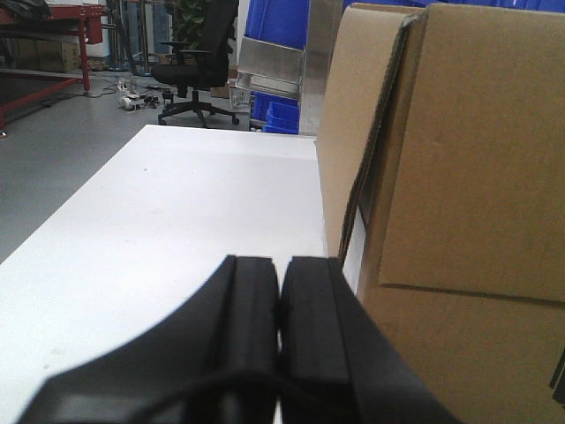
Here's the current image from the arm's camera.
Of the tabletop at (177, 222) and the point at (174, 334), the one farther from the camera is the tabletop at (177, 222).
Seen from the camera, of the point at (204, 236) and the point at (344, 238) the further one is the point at (204, 236).
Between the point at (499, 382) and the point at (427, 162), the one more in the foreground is the point at (427, 162).
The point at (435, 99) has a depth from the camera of 19.5cm.
